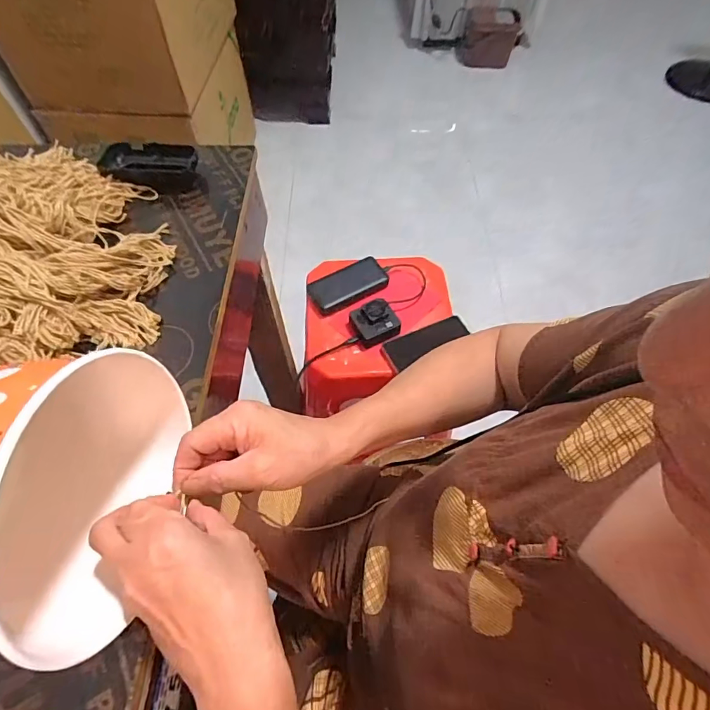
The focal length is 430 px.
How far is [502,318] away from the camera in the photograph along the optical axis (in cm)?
163.3

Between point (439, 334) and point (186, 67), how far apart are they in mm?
1173

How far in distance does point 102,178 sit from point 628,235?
1.745 m

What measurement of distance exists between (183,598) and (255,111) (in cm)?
201.4

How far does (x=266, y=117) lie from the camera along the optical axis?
1.892 meters

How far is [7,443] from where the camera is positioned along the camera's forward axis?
18.5 centimetres

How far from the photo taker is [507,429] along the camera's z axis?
0.326 metres

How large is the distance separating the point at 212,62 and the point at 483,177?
1.308m

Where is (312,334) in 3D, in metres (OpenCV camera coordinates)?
(-0.082, -0.040, 0.828)

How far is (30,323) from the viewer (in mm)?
366

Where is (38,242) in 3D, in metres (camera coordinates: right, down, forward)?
(-0.303, -0.108, 0.410)

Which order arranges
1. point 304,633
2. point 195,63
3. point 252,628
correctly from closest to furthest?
1. point 252,628
2. point 304,633
3. point 195,63

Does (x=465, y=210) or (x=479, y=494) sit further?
(x=465, y=210)

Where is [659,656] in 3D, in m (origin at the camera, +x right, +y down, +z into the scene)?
(0.119, 0.118, 0.168)

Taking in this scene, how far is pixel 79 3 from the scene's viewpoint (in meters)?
0.889

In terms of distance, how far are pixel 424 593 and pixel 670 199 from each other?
1.944 m

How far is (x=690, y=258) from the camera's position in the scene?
1.573 meters

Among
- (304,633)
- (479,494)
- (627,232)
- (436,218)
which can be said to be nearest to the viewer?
(479,494)

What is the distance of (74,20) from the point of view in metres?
0.919

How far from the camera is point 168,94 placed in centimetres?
115.0

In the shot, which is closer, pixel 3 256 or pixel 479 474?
pixel 479 474

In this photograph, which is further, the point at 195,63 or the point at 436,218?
the point at 436,218

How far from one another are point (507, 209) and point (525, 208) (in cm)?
10.3
